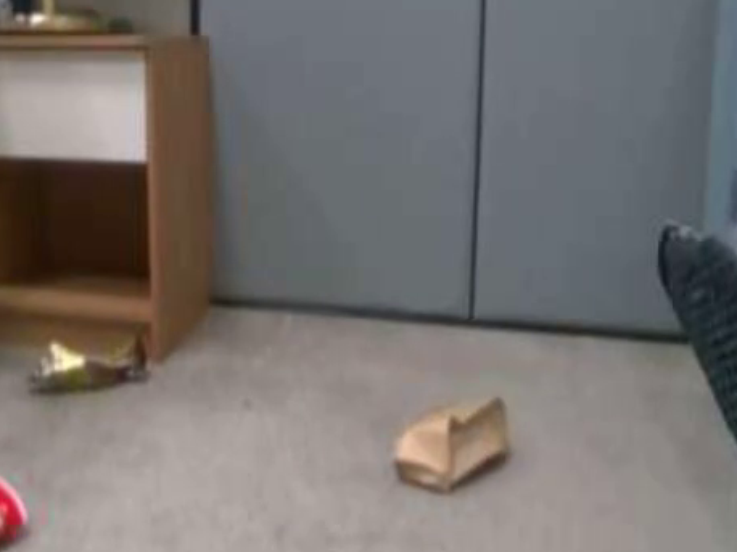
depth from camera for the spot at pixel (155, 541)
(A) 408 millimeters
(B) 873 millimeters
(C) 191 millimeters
(B)
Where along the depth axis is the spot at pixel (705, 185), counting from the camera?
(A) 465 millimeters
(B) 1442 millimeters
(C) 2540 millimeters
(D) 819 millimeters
(B)
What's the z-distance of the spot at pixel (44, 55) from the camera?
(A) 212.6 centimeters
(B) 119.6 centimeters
(B)
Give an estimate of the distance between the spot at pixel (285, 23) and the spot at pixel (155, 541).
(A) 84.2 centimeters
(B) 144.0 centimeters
(A)
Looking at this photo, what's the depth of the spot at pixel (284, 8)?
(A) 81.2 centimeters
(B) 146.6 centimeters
(B)
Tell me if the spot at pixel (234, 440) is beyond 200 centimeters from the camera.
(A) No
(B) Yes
(A)
